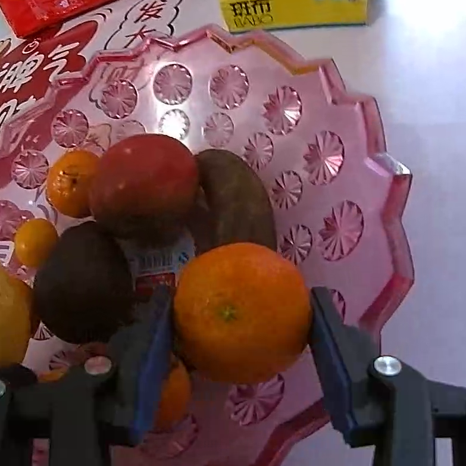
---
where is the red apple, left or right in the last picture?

Left

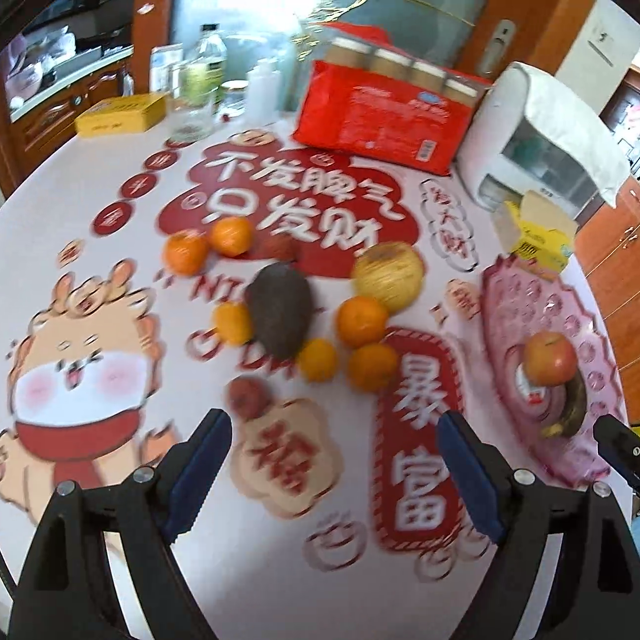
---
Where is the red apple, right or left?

Right

